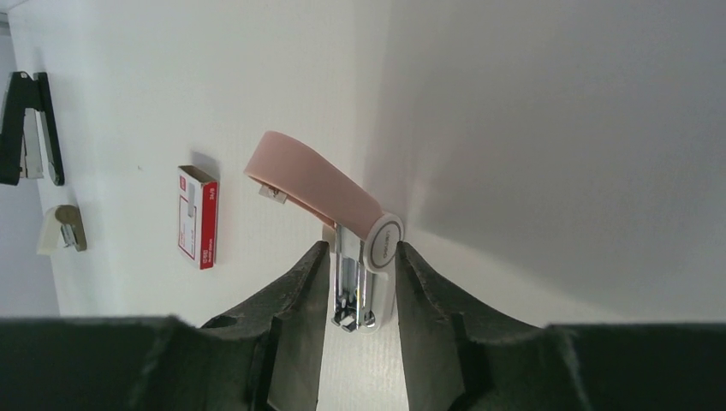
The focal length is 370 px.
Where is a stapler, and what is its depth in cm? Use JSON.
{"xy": [26, 102], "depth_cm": 47.2}
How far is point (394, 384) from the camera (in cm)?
18.0
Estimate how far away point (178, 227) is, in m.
0.28
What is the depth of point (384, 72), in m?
0.15
